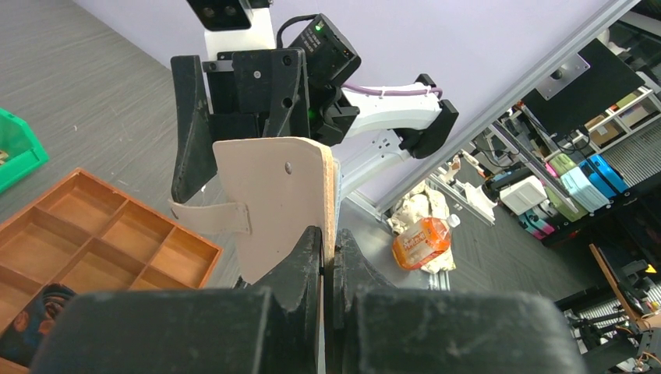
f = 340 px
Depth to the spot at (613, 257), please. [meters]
2.73 m
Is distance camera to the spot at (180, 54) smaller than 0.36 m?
no
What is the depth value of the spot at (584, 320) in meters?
3.36 m
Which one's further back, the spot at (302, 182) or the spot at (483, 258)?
the spot at (483, 258)
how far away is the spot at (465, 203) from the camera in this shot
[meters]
1.47 m
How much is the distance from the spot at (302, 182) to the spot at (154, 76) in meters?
0.84 m
